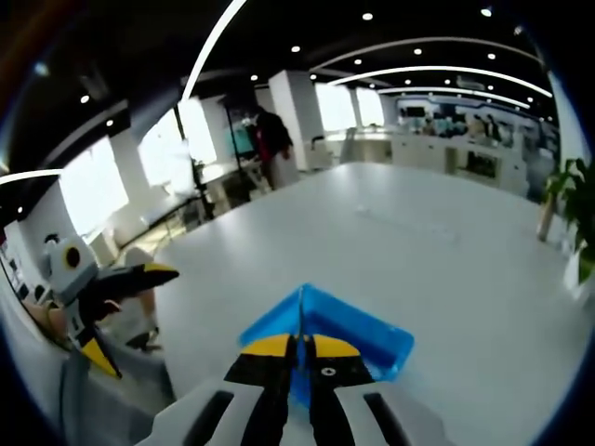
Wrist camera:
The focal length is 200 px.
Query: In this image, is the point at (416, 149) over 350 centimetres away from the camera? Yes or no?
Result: No
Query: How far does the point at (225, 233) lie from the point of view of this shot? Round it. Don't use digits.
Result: Sixty-one centimetres
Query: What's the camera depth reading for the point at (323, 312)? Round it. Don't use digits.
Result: Twenty-seven centimetres
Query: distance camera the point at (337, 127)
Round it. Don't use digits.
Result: Four hundred thirty-three centimetres
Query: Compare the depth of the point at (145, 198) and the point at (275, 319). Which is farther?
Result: The point at (145, 198)
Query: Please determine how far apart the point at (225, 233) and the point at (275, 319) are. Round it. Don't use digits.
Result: Forty-four centimetres
